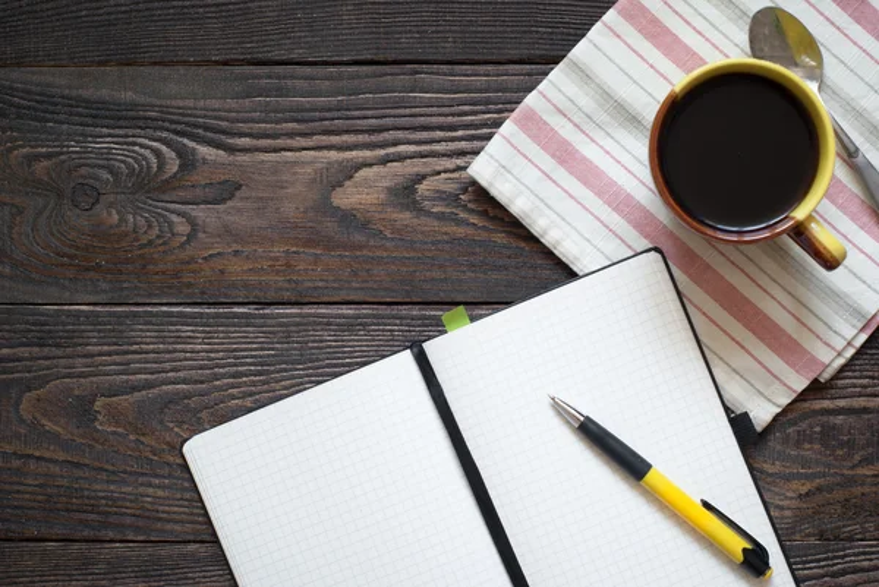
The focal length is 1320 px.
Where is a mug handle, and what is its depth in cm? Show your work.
Pixel: (819, 243)
Opposite edges: (797, 224), (841, 264)
Apparent size = √((841 − 797)² + (264 − 224)²) = 59 px
Actual size ≈ 2.6 cm
Distance from the camera = focal length × actual size / apparent size = 1320 × 2.6 / 59 = 58.2 cm
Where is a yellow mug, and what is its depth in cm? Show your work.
Pixel: (812, 195)
Opposite edges: (696, 70), (835, 267)
Apparent size = √((835 − 696)² + (267 − 70)²) = 241 px
Actual size ≈ 10.6 cm
Distance from the camera = focal length × actual size / apparent size = 1320 × 10.6 / 241 = 58.1 cm
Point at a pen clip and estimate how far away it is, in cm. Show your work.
Pixel: (739, 530)
Opposite edges: (702, 499), (768, 556)
Apparent size = √((768 − 702)² + (556 − 499)²) = 87 px
Actual size ≈ 4.0 cm
Distance from the camera = focal length × actual size / apparent size = 1320 × 4.0 / 87 = 60.7 cm
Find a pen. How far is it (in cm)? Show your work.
Pixel: (673, 495)
Opposite edges: (550, 395), (769, 571)
Apparent size = √((769 − 550)² + (571 − 395)²) = 281 px
Actual size ≈ 12.9 cm
Distance from the camera = focal length × actual size / apparent size = 1320 × 12.9 / 281 = 60.6 cm
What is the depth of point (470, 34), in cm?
64.5
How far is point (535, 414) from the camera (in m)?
0.62
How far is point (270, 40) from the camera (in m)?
0.65
